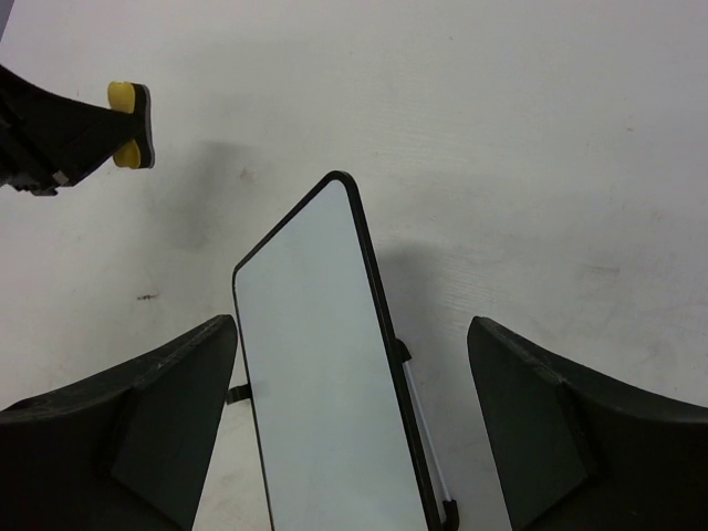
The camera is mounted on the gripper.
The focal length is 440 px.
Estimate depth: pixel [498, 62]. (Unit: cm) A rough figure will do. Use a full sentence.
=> From the viewpoint of this photo, pixel [498, 62] is 39 centimetres away.
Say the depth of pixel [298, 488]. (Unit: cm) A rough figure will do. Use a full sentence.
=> The range from the camera to pixel [298, 488] is 31 centimetres.
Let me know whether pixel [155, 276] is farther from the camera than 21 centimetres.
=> Yes.
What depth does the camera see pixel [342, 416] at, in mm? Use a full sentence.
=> Pixel [342, 416] sits 261 millimetres from the camera.
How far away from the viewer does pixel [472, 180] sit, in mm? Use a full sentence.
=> From the viewpoint of this photo, pixel [472, 180] is 379 millimetres away.
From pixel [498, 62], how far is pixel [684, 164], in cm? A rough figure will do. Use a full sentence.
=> The straight-line distance between pixel [498, 62] and pixel [684, 164] is 17 centimetres.
